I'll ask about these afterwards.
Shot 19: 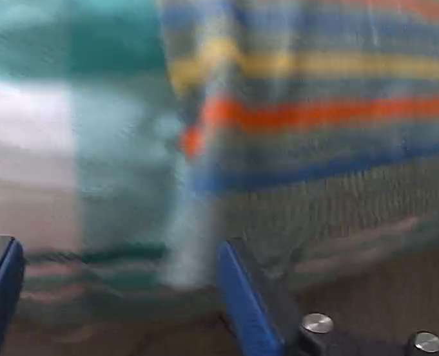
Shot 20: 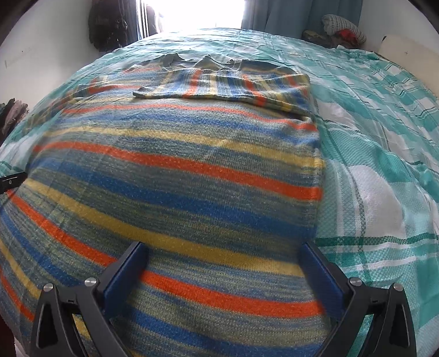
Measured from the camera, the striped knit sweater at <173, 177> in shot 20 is 10.9 centimeters away.
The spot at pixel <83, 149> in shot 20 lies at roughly 13.0 centimeters from the camera.
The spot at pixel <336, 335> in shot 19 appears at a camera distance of 8.1 centimeters.
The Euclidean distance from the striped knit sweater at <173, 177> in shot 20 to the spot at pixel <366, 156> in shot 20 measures 20.3 centimeters.
